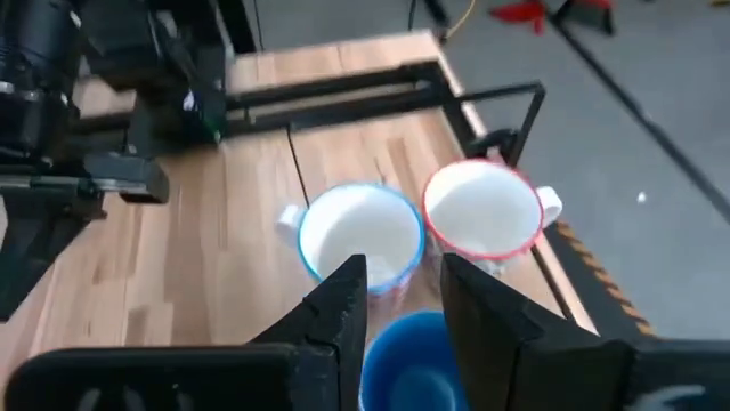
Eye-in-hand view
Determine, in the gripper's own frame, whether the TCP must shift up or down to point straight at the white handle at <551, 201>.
down
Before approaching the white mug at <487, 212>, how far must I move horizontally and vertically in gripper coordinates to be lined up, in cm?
right by 7.1 centimeters; down by 4.1 centimeters
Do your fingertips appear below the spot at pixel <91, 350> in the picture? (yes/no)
no
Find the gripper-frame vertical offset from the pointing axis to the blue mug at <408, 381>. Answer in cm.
down by 17.3 centimeters
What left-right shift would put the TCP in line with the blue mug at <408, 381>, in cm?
right by 1.8 centimeters
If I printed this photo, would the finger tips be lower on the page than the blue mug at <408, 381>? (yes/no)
no
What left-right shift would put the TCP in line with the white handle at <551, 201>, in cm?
right by 12.2 centimeters
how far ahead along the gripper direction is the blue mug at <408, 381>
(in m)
0.126 meters
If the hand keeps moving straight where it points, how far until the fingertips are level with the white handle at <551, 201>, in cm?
16.1 centimeters
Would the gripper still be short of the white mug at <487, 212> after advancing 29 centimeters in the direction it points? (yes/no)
no
